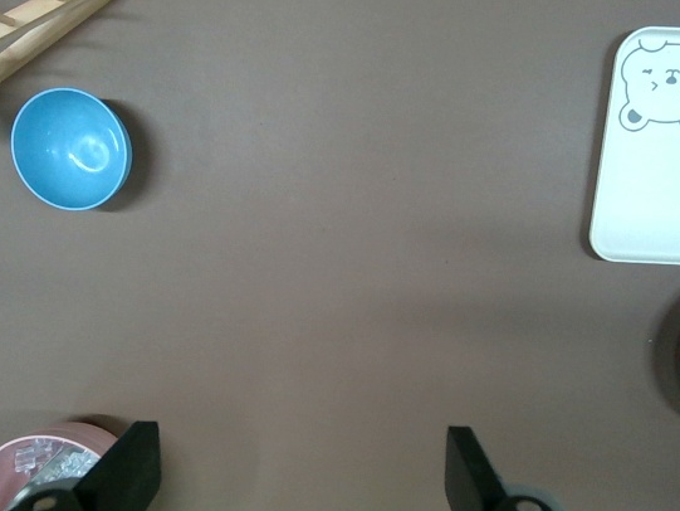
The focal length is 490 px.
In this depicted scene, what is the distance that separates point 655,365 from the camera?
0.624 m

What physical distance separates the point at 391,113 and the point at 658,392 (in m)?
0.496

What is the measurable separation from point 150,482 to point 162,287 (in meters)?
0.510

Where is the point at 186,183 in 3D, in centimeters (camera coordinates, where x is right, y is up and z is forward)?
(-18.9, 8.9, 59.9)

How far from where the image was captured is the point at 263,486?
0.665 meters

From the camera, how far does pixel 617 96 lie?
0.570 meters

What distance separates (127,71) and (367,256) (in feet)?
1.191

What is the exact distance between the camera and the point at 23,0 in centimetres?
57.0

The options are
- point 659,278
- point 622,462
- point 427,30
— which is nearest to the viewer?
point 427,30

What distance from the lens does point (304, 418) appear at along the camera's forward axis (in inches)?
25.45

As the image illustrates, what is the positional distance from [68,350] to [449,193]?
0.536 metres

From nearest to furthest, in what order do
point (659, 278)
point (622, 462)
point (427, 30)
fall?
point (427, 30)
point (659, 278)
point (622, 462)

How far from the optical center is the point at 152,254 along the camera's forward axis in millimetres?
615

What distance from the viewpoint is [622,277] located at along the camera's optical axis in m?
0.606

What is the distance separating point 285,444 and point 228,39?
1.700 feet

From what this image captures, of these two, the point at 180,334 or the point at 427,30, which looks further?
the point at 180,334

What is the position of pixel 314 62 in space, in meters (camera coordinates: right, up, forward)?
(-0.030, 0.225, 0.572)

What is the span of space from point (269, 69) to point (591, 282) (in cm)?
47.0

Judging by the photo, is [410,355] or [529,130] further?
[410,355]

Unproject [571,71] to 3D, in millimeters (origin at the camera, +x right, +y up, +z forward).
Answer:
(267, 213, 567)

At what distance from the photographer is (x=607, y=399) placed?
2.076 feet

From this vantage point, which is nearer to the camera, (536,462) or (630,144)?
(630,144)

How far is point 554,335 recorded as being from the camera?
0.620m
